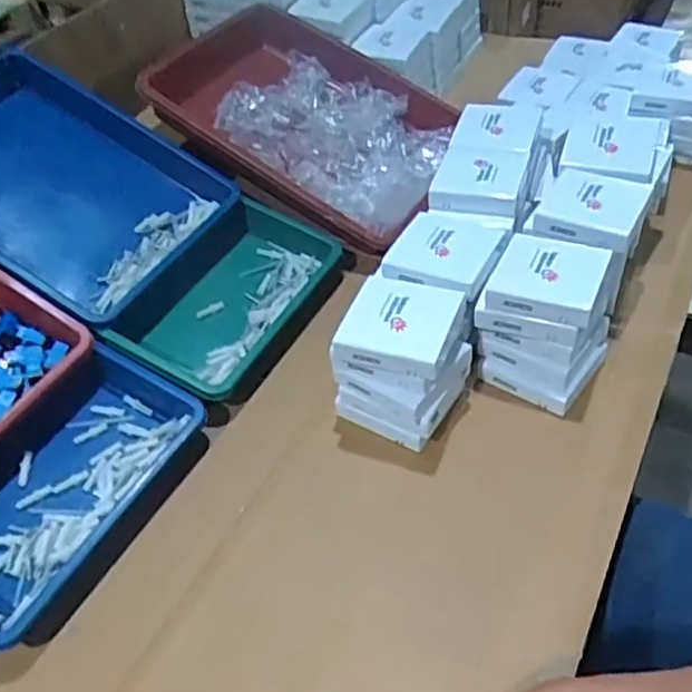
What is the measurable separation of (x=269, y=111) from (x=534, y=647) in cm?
62.6

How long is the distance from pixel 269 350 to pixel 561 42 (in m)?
0.702

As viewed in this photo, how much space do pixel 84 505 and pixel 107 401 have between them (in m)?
0.099

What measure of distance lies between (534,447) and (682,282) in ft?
0.858

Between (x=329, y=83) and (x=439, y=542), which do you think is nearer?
(x=439, y=542)

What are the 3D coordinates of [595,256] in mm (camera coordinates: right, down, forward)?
(214, -77, 609)

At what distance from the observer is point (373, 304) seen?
0.582m

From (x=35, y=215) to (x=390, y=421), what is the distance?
42.1 cm

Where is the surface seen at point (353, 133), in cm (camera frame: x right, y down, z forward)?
(0.9, -25.0, 83.2)

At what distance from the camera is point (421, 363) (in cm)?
54.0

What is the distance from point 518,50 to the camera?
1084 mm

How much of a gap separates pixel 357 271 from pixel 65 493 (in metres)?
0.377

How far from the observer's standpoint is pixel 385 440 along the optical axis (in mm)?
611

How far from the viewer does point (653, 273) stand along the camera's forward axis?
728 millimetres

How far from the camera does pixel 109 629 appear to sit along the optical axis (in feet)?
1.753

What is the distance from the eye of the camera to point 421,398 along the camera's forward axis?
557 millimetres

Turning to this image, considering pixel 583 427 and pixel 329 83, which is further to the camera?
pixel 329 83

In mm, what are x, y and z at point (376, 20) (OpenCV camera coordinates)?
(39, -427, 927)

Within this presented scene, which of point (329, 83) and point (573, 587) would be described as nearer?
point (573, 587)

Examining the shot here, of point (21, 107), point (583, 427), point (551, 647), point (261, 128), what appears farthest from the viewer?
point (261, 128)

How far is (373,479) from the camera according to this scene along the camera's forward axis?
1.948ft

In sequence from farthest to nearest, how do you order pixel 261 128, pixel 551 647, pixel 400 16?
pixel 400 16 → pixel 261 128 → pixel 551 647

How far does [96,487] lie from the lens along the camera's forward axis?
1.929ft
